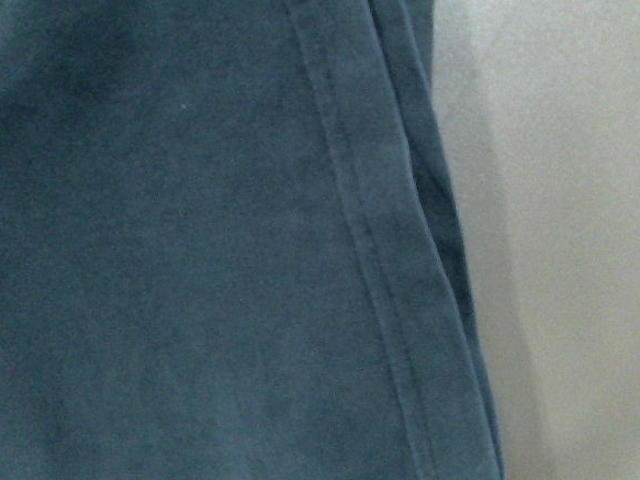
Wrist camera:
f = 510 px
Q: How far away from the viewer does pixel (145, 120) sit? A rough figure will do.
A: About 15 centimetres.
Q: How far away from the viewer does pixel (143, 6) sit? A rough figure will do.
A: About 15 centimetres.
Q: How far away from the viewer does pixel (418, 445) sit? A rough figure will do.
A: About 14 centimetres.
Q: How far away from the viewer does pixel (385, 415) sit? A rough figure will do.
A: About 14 centimetres.
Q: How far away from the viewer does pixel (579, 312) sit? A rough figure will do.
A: About 14 centimetres.
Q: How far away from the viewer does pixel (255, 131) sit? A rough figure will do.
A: About 14 centimetres.
